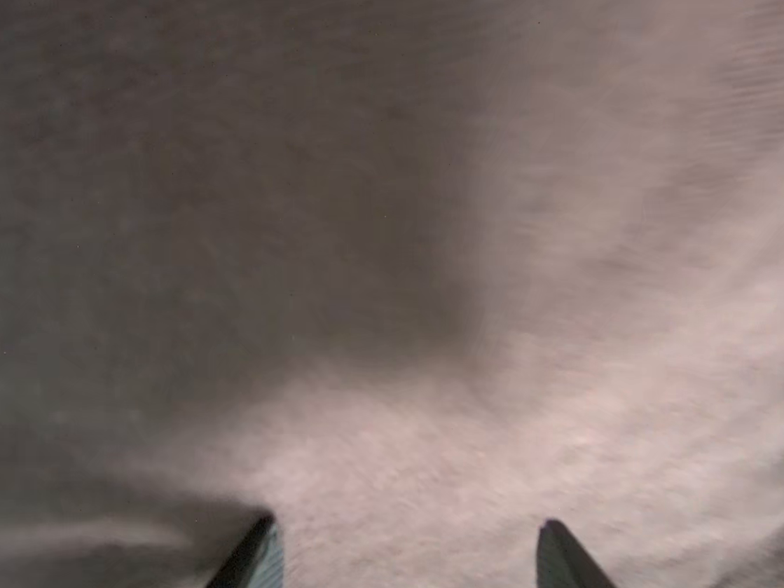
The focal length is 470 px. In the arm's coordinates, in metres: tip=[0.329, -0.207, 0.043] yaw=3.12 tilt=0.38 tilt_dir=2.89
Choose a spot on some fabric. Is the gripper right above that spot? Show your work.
Fabric: at (168, 202)
Where the gripper would land: (383, 490)
Gap right in the picture ≈ -0.027 m
Gap up in the picture ≈ 0.066 m
Picture right, in the arm's axes = (cos(yaw), sin(yaw)) = (cos(3.12), sin(3.12)) = (-1.000, 0.022)
Picture up, in the arm's axes = (-sin(yaw), cos(yaw)) = (-0.022, -1.000)
Move = gap right × picture right + gap up × picture up = -0.027 × (-1.000, 0.022) + 0.066 × (-0.022, -1.000) = (0.026, -0.067) m
Target = tip + move = (0.329, -0.207) + (0.026, -0.067) = (0.355, -0.274) m
Distance to move = √(0.026² + (-0.067)²) = 0.072 m
Lined up (within 0.02 m)? 0.072 ≥ 0.02, so no
